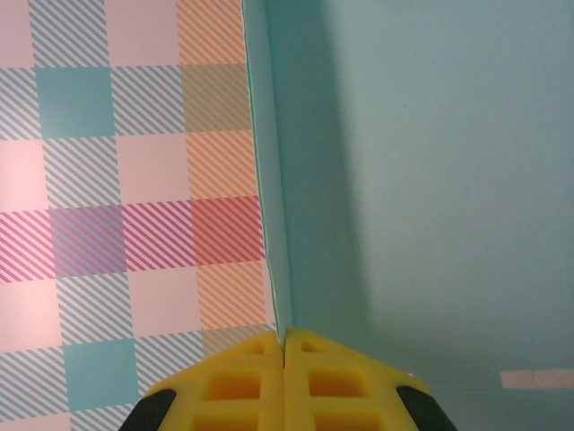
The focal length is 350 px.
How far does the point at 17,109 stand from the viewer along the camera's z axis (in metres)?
0.434

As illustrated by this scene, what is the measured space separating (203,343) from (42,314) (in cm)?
20.6

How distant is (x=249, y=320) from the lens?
478mm

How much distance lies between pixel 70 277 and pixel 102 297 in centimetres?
4.8

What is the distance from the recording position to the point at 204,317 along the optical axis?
47.1cm

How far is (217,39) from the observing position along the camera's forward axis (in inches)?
18.14

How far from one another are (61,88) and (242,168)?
0.812 ft

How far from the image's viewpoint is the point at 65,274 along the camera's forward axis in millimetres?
446

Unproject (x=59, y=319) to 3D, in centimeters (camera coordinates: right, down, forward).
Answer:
(-28.5, 13.1, 44.7)

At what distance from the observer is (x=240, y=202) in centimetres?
47.1

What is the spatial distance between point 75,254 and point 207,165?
0.203 meters

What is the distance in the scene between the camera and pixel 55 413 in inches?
17.75

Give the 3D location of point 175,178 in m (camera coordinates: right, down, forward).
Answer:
(-0.139, -0.050, 0.460)

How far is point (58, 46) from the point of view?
17.22 inches
